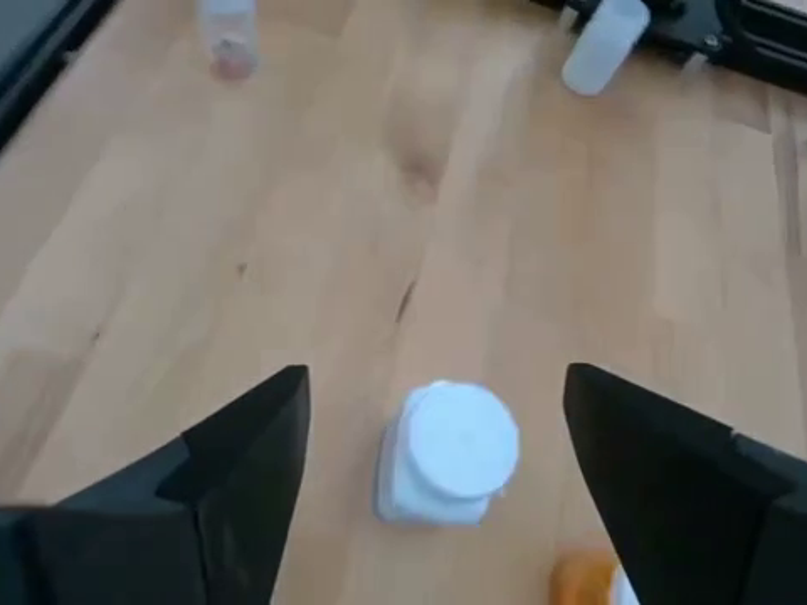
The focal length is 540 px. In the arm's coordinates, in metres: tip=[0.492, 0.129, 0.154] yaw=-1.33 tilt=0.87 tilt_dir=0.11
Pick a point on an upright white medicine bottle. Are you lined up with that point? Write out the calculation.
Upright white medicine bottle: pixel (448, 454)
Going straight down, the gripper lands at: (362, 504)
Offset right in the picture ≈ 0.020 m
Offset up in the picture ≈ 0.005 m
Picture right, in the arm's axes = (cos(yaw), sin(yaw)) = (cos(-1.33), sin(-1.33)) = (0.238, -0.971)
Picture up, in the arm's axes = (-sin(yaw), cos(yaw)) = (0.971, 0.238)
Move = offset right × picture right + offset up × picture up = 0.020 × (0.238, -0.971) + 0.005 × (0.971, 0.238) = (0.010, -0.018) m
New position = tip + move = (0.492, 0.129) + (0.010, -0.018) = (0.502, 0.111) m
Distance to move = √(0.010² + (-0.018)²) = 0.021 m
Lined up (within 0.02 m)? 0.021 ≥ 0.02, so no
